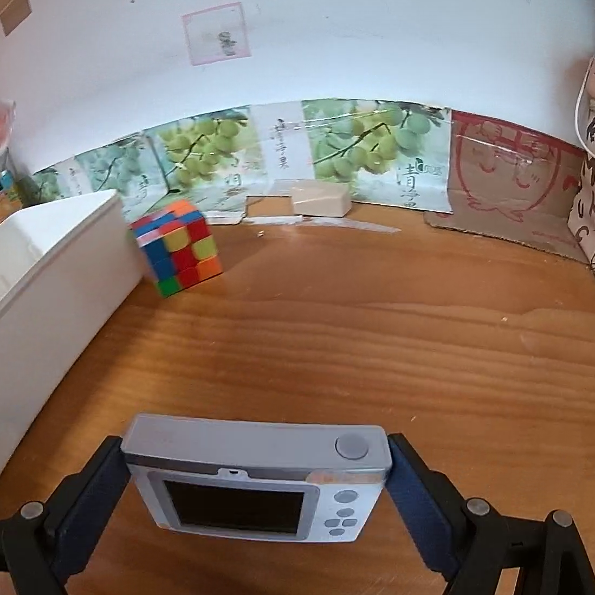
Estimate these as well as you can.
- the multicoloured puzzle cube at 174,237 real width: 53 mm
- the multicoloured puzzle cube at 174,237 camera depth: 232 mm
